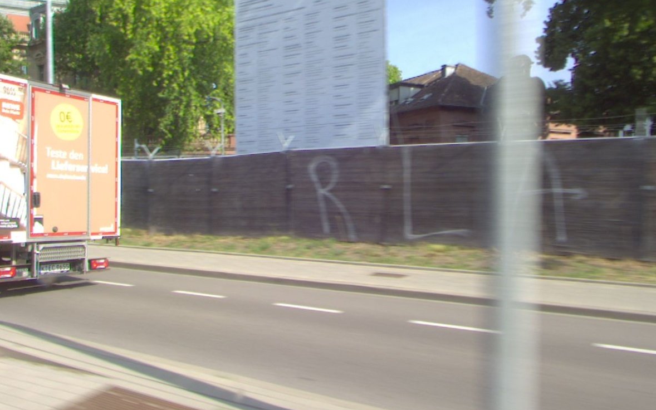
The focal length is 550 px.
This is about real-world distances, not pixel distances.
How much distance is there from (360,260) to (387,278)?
5.46ft

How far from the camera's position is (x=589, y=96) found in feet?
94.6

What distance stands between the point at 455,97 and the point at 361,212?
27802mm

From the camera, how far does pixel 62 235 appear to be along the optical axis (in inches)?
303

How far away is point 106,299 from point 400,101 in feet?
119

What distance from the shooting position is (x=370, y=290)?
27.8 feet

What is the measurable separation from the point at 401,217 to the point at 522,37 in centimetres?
948

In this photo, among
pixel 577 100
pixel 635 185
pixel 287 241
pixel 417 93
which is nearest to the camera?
pixel 635 185

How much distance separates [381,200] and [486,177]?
90.9 inches

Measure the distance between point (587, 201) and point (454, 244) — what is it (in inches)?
102

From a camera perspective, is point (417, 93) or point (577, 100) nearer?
point (577, 100)

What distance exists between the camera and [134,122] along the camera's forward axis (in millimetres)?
8827

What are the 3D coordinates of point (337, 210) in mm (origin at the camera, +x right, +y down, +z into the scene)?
(212, 127, 12553)

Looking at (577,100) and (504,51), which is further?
(577,100)

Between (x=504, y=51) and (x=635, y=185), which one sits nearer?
(x=504, y=51)

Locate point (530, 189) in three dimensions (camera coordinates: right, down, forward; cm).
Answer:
(90, -7, 243)

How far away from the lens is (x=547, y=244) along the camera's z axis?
10.3m

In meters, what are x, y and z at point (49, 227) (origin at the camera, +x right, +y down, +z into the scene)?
(-3.86, 0.30, 7.53)

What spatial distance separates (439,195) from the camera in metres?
11.3

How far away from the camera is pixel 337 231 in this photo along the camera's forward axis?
1254 centimetres

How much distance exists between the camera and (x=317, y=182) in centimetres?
1275

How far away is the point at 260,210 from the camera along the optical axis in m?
13.7

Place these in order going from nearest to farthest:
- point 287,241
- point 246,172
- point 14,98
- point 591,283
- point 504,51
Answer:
point 504,51
point 14,98
point 591,283
point 287,241
point 246,172
